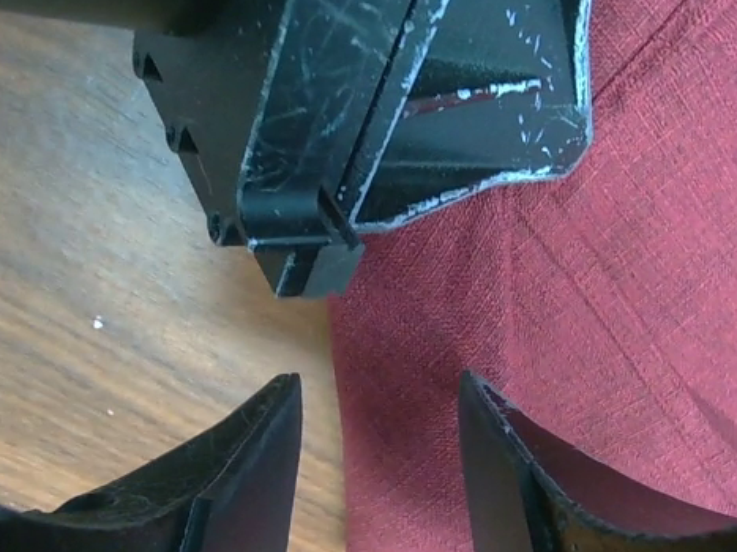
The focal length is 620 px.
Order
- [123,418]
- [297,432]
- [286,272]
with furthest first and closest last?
[123,418], [297,432], [286,272]

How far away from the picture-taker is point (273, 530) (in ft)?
0.371

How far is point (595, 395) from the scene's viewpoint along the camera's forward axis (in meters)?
0.197

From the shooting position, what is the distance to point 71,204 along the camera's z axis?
0.160 meters

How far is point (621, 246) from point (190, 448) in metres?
0.133

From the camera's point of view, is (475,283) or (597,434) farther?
(597,434)

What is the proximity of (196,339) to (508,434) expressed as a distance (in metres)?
0.106

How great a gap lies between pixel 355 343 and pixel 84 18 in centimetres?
11.8

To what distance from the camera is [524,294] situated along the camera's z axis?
0.590ft

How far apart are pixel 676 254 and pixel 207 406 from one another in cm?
14.6

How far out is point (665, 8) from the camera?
0.494ft

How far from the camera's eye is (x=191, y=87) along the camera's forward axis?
80mm

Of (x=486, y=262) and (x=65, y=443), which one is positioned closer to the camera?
(x=486, y=262)

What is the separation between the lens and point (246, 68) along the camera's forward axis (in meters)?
0.069

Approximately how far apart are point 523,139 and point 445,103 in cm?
3.5

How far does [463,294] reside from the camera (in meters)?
0.170

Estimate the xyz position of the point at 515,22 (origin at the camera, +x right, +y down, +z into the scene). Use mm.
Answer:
(25, -43, 107)

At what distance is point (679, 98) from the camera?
0.159m

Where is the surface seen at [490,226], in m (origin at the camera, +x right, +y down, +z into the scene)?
(0.032, -0.013, 0.163)

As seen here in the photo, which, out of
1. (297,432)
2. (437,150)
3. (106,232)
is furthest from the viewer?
(106,232)

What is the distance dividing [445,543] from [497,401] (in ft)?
0.317

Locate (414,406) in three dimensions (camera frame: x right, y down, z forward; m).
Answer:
(0.014, 0.039, 0.182)

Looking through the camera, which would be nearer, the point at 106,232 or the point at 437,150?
the point at 437,150
